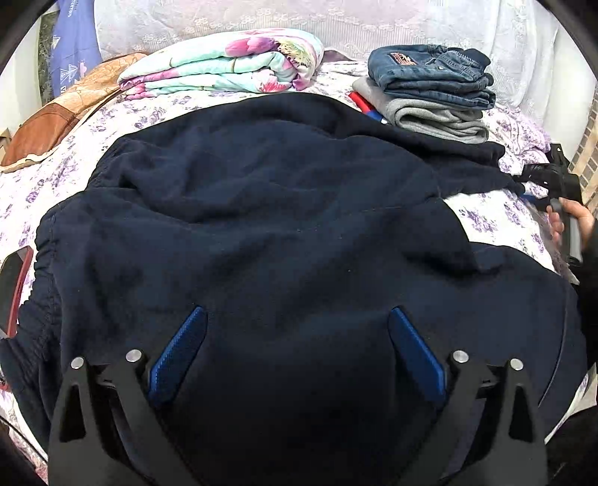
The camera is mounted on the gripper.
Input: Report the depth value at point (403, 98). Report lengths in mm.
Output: It's about 268 mm away.
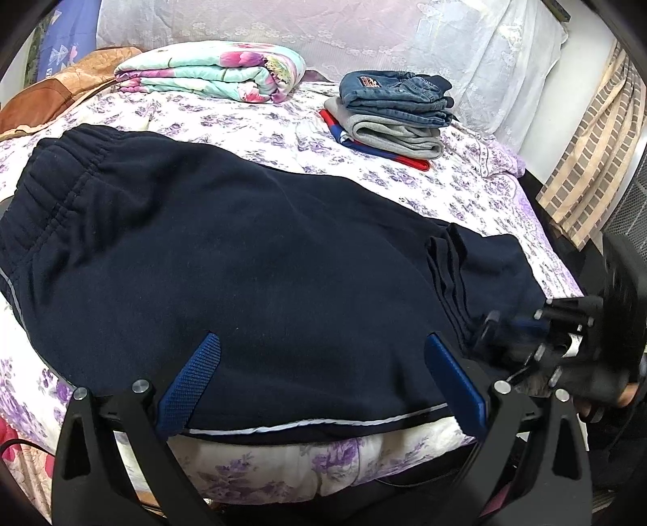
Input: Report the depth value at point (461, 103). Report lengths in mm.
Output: It's about 712 mm away.
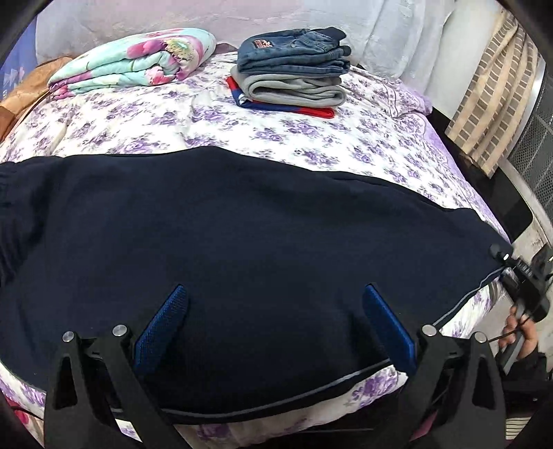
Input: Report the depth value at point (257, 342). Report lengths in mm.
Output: It's about 104 mm away.
